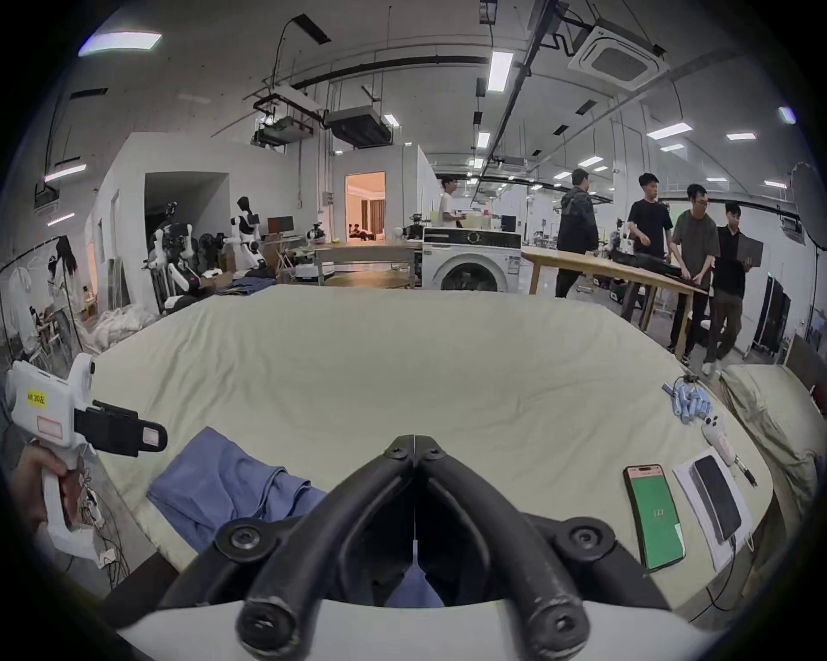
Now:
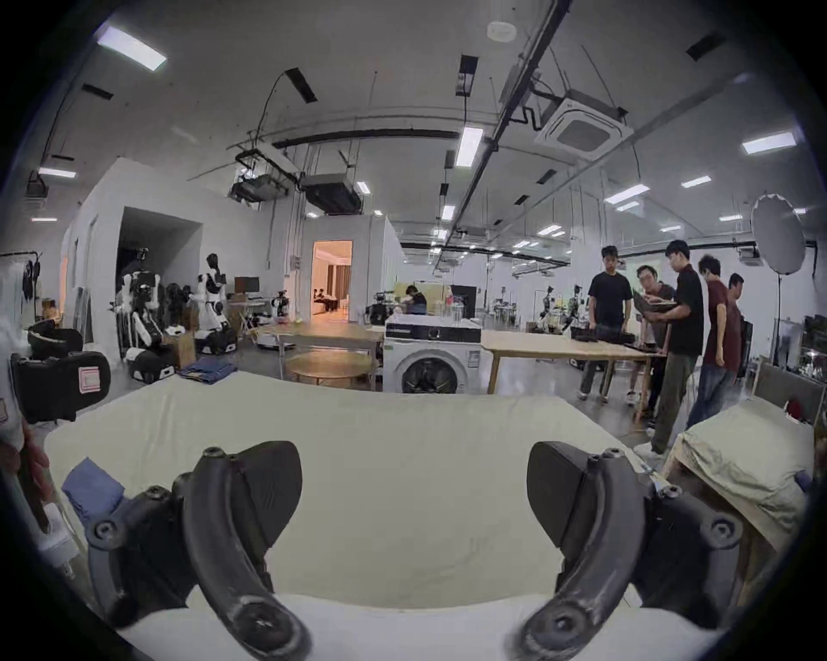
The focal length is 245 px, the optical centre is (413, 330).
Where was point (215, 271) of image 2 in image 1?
[247, 213]
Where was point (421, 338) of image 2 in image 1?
[460, 242]
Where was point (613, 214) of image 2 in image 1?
[657, 152]
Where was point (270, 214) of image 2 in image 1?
[297, 154]
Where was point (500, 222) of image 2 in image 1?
[539, 152]
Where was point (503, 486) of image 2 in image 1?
[547, 361]
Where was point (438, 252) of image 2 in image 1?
[475, 183]
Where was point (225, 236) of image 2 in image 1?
[253, 182]
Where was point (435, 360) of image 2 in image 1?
[474, 268]
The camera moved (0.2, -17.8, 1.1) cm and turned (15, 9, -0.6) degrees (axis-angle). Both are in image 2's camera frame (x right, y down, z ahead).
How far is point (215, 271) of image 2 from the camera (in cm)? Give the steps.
Same point in image 1: (247, 213)
Lens distortion: too large to triangulate
Depth by eye ≈ 286.1 cm
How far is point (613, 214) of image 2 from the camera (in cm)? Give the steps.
Same point in image 1: (657, 152)
Lens distortion: too large to triangulate
Depth by eye ≈ 479.1 cm
